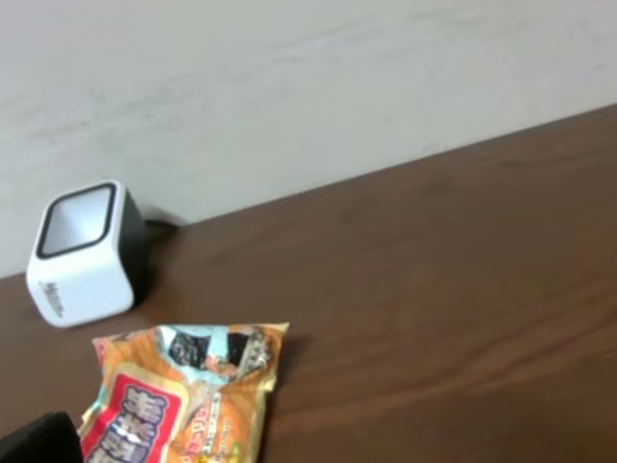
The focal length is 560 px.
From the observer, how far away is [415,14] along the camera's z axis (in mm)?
529

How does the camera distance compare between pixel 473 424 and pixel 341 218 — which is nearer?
pixel 473 424

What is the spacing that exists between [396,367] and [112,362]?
165 millimetres

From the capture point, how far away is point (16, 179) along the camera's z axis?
61.1 cm

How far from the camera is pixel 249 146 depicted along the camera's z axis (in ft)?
1.938

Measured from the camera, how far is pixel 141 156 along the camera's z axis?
0.598 m

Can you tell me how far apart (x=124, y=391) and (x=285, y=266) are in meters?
0.204

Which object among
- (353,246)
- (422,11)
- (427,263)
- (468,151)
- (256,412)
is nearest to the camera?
(256,412)

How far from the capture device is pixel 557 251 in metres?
0.382

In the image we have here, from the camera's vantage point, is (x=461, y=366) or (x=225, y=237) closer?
(x=461, y=366)

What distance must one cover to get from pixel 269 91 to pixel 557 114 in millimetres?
300

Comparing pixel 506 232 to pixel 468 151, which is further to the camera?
pixel 468 151

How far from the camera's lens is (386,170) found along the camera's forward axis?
0.594 m

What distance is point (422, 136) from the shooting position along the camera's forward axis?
1.912 feet

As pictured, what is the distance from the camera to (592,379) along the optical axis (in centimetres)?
28.1

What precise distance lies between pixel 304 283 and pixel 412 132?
0.225 m

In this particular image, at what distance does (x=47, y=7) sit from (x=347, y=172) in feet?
1.056

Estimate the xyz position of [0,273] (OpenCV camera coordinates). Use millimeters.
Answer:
(-353, 49, 664)

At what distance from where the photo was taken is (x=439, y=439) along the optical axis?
11.00 inches

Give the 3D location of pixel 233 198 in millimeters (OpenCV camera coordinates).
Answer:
(-80, -36, 618)

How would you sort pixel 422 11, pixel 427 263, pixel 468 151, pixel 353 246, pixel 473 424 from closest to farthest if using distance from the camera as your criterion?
1. pixel 473 424
2. pixel 427 263
3. pixel 353 246
4. pixel 422 11
5. pixel 468 151

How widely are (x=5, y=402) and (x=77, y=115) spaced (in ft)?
0.932

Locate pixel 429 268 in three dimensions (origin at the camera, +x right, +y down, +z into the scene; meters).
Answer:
(0.092, 0.028, 0.415)
